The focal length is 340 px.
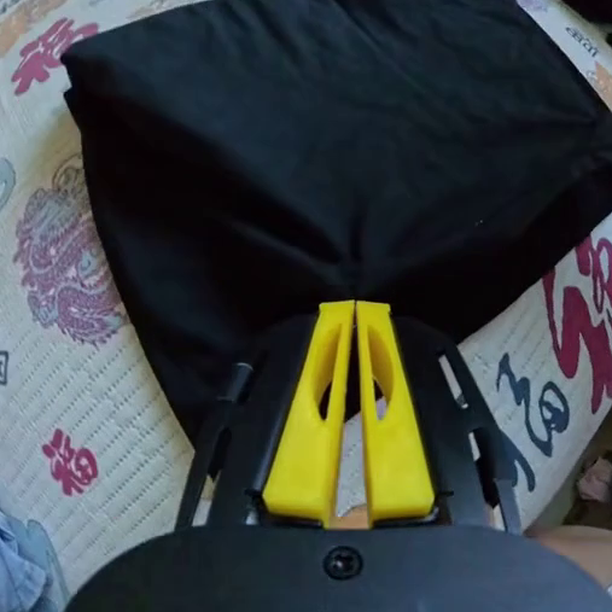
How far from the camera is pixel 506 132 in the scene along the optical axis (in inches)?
10.40

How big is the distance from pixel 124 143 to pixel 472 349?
1.048 ft

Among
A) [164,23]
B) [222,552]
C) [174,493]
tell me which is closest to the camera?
[222,552]

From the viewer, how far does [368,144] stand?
25.1 centimetres

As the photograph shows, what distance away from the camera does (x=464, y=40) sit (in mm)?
283

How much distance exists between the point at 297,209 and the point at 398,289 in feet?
0.297

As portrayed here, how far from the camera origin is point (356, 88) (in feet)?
0.851

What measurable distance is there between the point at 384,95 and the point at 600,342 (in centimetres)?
30.6

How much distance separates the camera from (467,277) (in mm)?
238

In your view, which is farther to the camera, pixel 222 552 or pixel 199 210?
pixel 199 210

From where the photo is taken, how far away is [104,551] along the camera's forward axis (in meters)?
0.196

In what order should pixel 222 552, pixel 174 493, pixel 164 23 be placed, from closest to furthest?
pixel 222 552 < pixel 174 493 < pixel 164 23

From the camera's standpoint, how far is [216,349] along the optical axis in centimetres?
21.9

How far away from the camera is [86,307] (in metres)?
0.225

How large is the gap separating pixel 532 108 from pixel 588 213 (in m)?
0.130

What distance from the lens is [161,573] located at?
0.151ft

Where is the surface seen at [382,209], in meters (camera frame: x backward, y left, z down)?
(-0.242, -0.056, -0.072)

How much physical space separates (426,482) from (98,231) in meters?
0.268

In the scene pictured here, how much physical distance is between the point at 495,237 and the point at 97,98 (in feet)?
1.213

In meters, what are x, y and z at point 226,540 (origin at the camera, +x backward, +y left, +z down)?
(-0.051, 0.015, 0.041)

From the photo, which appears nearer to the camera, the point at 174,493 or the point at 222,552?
the point at 222,552

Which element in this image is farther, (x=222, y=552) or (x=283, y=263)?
(x=283, y=263)

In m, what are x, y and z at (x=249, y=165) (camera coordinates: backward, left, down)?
(-0.235, 0.043, -0.101)
